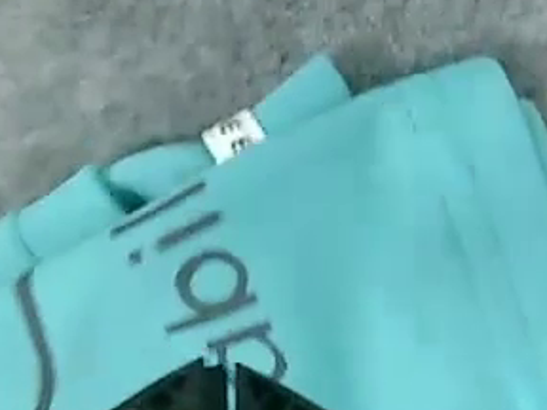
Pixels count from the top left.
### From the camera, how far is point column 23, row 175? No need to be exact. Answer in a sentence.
The depth of point column 23, row 175 is 172 millimetres.

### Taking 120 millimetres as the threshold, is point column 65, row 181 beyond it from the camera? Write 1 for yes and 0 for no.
1

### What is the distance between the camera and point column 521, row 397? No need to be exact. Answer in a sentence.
From where the picture was taken, point column 521, row 397 is about 173 millimetres away.

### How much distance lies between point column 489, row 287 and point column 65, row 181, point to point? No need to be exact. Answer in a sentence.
The estimated distance from point column 65, row 181 to point column 489, row 287 is 86 millimetres.

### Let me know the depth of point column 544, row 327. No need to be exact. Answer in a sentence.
From the lens, point column 544, row 327 is about 170 millimetres away.

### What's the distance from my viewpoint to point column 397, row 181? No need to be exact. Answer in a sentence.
The distance from the camera to point column 397, row 181 is 164 millimetres.

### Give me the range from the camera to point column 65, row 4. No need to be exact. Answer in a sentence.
Relative to the camera, point column 65, row 4 sits at a depth of 166 millimetres.

